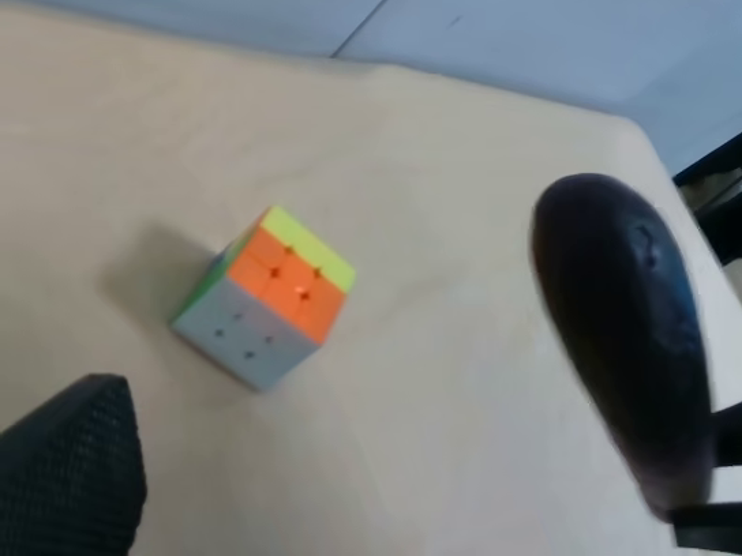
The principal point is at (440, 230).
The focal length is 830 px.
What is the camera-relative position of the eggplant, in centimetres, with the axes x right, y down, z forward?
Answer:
(4.5, 0.7, 22.5)
